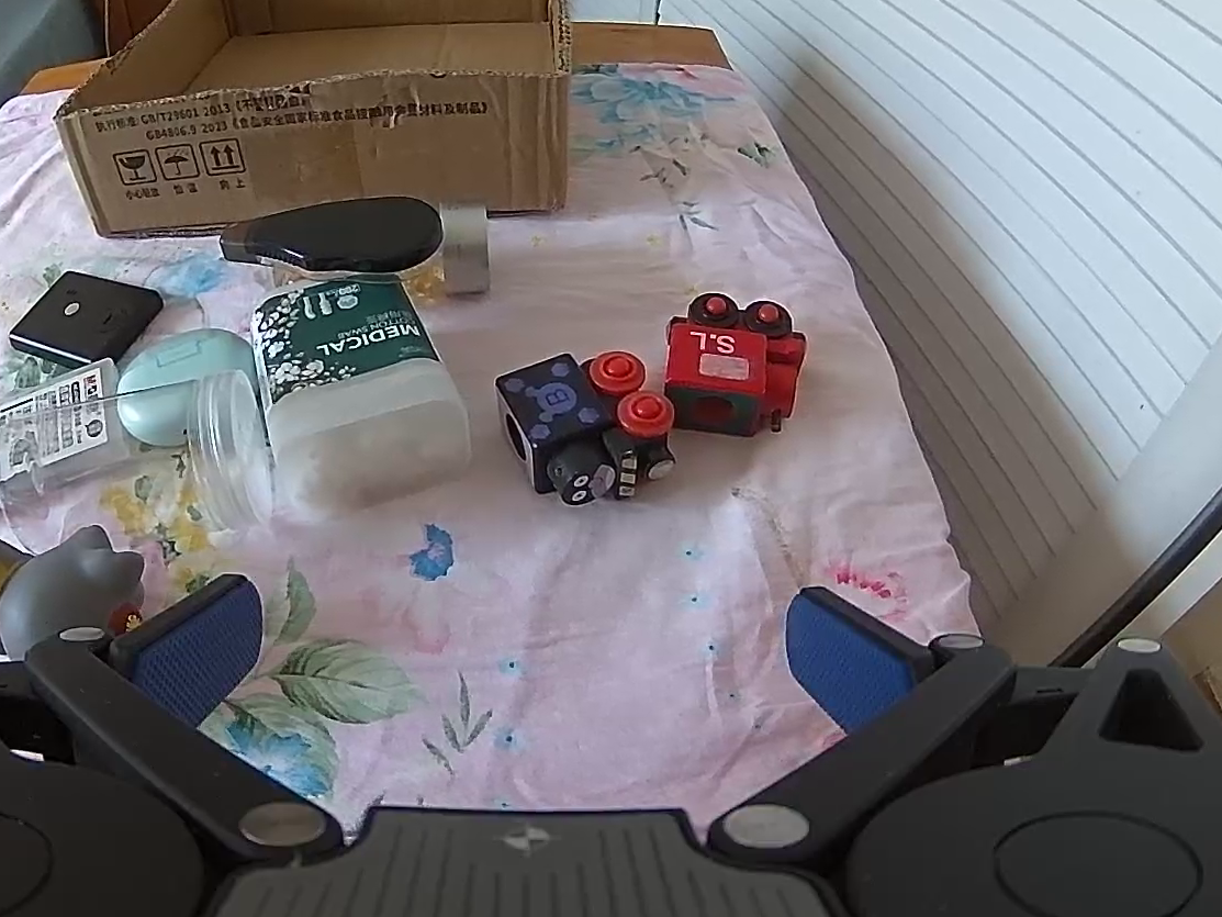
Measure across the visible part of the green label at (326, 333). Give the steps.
Actual size ~ 5.8 cm
Opposite edges: (256, 353), (415, 310)
Apparent size = sqrt((415 - 256)**2 + (353 - 310)**2) = 165 px
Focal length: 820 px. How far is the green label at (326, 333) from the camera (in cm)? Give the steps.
Depth = focal length * actual size / apparent size = 820 * 5.8 / 165 = 28.8 cm
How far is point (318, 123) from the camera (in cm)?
34.9
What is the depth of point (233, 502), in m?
0.259
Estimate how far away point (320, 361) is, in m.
0.268
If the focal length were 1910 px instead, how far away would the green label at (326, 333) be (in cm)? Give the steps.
Depth = focal length * actual size / apparent size = 1910 * 5.8 / 165 = 67.1 cm
